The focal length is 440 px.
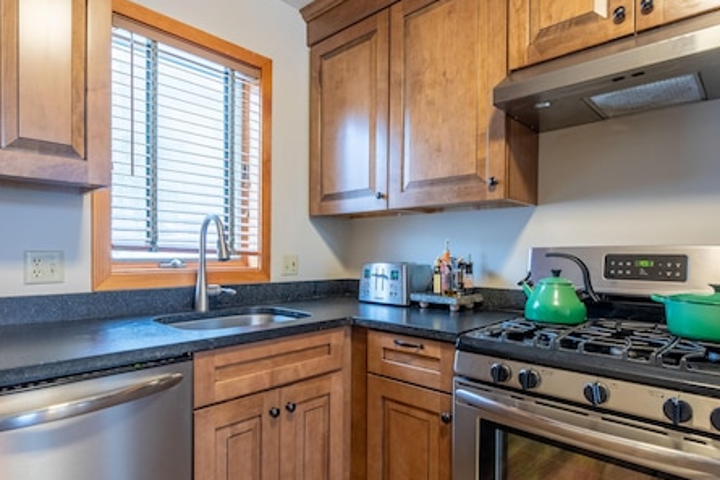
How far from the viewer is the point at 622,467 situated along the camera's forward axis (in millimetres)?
1083

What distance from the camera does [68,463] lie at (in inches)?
38.8

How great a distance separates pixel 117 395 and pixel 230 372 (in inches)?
13.7

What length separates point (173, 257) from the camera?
1.88 metres

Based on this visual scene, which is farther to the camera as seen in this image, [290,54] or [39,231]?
[290,54]

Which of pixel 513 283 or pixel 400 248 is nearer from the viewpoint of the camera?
pixel 513 283

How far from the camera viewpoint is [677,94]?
4.88 feet

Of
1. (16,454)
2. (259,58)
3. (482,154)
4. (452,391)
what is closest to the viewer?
(16,454)

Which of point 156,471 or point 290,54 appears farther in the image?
point 290,54

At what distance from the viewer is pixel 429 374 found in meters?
1.49

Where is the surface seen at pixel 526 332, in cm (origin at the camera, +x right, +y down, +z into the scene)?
(52, 29, 141)

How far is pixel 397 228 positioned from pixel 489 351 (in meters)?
1.17

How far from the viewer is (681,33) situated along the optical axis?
132cm

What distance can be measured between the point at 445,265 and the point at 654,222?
2.60ft

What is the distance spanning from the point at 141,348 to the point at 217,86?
1359mm

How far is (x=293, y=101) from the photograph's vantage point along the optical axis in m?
2.33

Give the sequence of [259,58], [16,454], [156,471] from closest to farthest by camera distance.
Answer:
[16,454] → [156,471] → [259,58]

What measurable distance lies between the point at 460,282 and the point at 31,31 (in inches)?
68.8

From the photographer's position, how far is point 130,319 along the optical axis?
1584mm

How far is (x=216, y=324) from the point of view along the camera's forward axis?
1894 mm

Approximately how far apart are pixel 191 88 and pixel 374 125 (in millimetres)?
825

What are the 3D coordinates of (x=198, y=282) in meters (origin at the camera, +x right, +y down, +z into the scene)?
(-0.67, 0.18, 1.81)

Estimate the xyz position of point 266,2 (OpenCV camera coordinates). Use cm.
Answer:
(-46, -115, 221)
